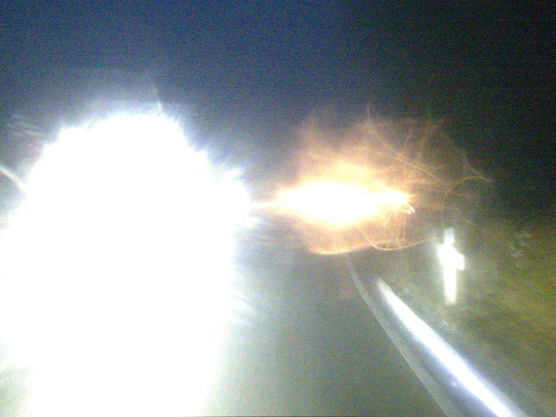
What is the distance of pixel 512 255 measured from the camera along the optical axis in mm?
16326

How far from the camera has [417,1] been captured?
33.4 meters

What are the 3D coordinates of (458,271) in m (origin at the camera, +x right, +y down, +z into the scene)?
(2.11, 0.73, 13.90)

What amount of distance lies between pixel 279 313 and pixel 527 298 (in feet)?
10.0

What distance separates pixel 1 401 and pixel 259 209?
2470 inches

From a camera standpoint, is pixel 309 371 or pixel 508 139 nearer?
pixel 309 371

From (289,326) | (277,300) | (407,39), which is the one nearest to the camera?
(289,326)

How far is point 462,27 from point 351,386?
17.6m

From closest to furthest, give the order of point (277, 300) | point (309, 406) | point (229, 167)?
1. point (309, 406)
2. point (277, 300)
3. point (229, 167)

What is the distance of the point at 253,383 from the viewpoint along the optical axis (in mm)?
9436

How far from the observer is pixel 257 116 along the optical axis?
233 feet

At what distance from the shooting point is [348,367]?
34.2ft

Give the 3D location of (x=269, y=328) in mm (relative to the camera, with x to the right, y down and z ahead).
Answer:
(-96, 1330, 13254)

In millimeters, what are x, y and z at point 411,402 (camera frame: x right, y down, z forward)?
(1007, 1452, 8951)

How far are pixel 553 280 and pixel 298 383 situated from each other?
5.11 metres

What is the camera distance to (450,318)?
1358cm

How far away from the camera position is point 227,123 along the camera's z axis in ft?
233

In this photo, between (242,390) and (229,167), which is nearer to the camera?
(242,390)

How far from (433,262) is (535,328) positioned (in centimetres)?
206

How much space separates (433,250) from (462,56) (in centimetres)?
1344

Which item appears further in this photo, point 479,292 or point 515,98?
point 515,98

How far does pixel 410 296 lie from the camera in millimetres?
16185

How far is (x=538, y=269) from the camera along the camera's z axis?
1522 cm
